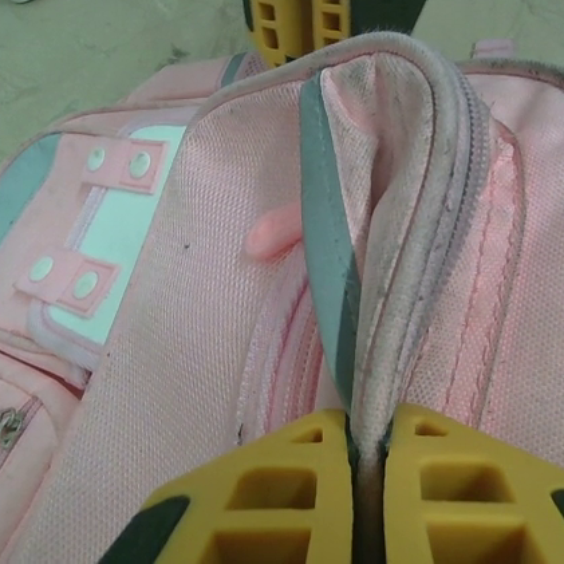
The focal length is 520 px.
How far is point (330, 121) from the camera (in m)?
0.12
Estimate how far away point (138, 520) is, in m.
0.06
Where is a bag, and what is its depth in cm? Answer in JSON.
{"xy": [540, 256], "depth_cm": 11.8}
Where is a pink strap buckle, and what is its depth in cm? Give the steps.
Position in the image: (66, 279)
Edges: (56, 305), (76, 252)
Apparent span = √((76 - 56)² + (305 - 252)²) = 57 px
Actual span ≈ 2.6 cm
Depth = focal length · actual span / apparent span = 520 · 2.6 / 57 = 23.7 cm
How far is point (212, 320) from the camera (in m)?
0.16
